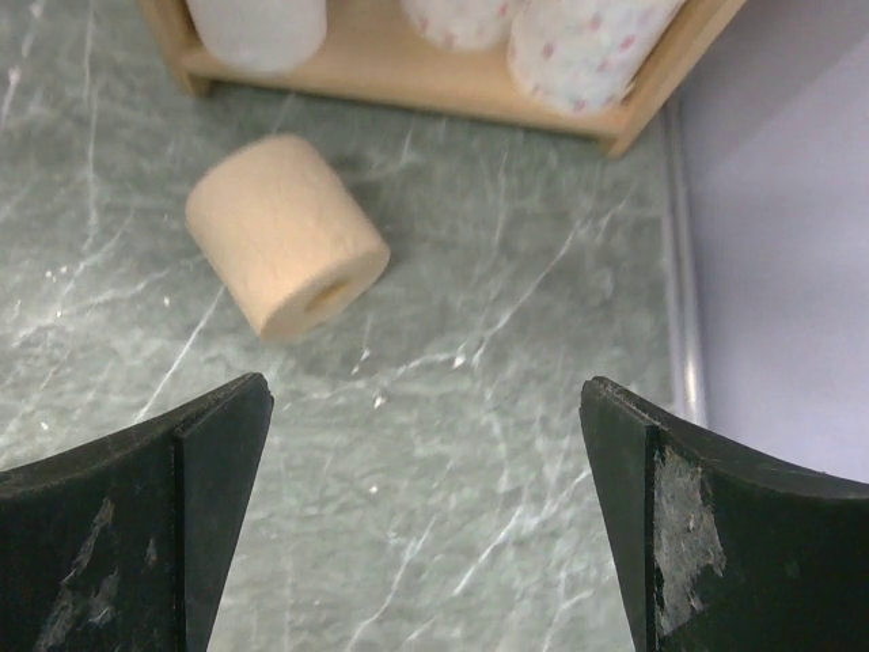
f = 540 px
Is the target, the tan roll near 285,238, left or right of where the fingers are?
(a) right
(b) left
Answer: b
